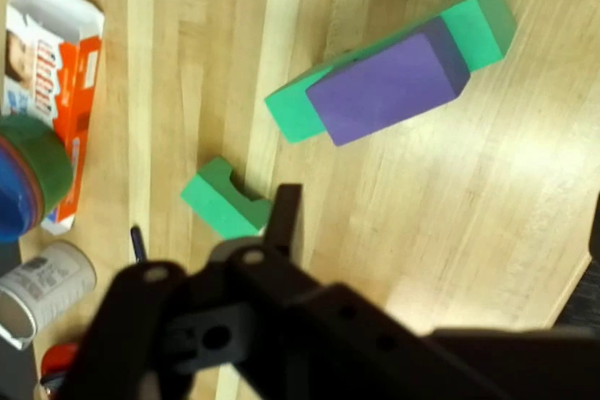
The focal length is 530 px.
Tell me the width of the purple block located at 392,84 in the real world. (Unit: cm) The breadth of the purple block located at 392,84 is about 3.6 cm.
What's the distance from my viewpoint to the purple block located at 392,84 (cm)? In camera coordinates, the purple block located at 392,84 has a depth of 26.7 cm.
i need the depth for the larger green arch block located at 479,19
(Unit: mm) From the lens, the larger green arch block located at 479,19 is about 274 mm away.
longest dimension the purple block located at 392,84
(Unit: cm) The longest side of the purple block located at 392,84 is approximately 8.1 cm.
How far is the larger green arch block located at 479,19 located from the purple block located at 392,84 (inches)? In the real scene, the larger green arch block located at 479,19 and the purple block located at 392,84 are separated by 2.3 in, point to point.
